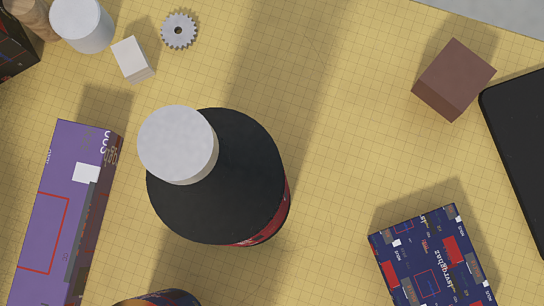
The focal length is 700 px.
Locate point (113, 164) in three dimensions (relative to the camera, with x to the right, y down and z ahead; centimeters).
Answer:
(-12.9, 0.9, 56.5)

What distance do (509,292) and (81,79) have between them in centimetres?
39.0

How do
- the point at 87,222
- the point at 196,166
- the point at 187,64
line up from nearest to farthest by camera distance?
1. the point at 196,166
2. the point at 87,222
3. the point at 187,64

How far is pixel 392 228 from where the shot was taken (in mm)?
532

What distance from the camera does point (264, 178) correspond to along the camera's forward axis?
36.2cm

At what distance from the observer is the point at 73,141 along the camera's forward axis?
0.539 m

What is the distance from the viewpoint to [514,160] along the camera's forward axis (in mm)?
553

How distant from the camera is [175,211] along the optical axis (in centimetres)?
35.6

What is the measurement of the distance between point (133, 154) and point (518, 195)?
12.27 inches

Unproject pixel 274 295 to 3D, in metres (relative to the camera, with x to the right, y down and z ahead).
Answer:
(0.002, 0.114, 0.556)

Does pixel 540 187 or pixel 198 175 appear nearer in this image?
pixel 198 175

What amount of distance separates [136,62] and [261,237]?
0.185m

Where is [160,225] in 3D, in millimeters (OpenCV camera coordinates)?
(-91, 59, 568)

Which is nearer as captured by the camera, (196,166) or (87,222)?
(196,166)

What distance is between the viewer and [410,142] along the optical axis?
1.862 ft

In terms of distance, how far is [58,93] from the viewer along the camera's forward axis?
58.8cm

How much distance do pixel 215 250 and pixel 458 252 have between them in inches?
7.50

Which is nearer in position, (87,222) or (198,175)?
(198,175)

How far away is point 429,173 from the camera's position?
0.563 metres

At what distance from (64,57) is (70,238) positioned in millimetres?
161

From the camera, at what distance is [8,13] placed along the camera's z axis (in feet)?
1.887

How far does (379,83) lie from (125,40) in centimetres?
21.0

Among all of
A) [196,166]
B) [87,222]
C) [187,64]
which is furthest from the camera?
[187,64]
